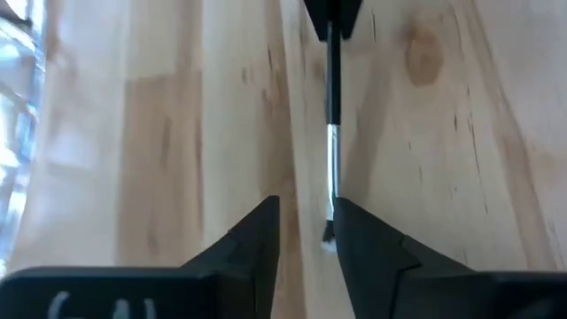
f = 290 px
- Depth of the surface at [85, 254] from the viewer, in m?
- It's about 0.135 m away.
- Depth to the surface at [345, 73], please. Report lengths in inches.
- 5.5 in or so.
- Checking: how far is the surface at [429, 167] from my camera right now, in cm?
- Close to 12.4 cm.
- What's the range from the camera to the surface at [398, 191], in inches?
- 4.8 in from the camera.
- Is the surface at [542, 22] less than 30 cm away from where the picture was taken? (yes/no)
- yes
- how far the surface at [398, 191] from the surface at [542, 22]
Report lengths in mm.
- The distance is about 105 mm.
